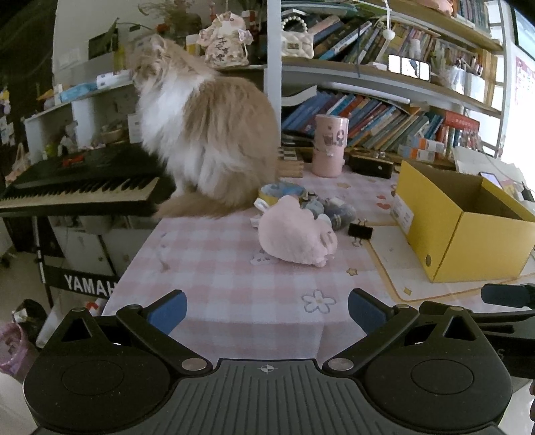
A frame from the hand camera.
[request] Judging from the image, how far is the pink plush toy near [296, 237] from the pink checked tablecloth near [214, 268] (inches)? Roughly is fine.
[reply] About 5 in, straight-line.
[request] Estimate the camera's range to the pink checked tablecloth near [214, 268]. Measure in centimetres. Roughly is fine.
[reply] It's 33 cm away.
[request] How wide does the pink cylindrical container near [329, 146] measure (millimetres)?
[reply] roughly 83 mm
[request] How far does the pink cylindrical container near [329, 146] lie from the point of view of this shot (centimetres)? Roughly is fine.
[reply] Its depth is about 60 cm.
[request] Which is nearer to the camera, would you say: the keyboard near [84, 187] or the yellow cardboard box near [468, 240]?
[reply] Looks like the yellow cardboard box.
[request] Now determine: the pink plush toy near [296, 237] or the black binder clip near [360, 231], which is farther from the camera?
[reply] Looks like the black binder clip.
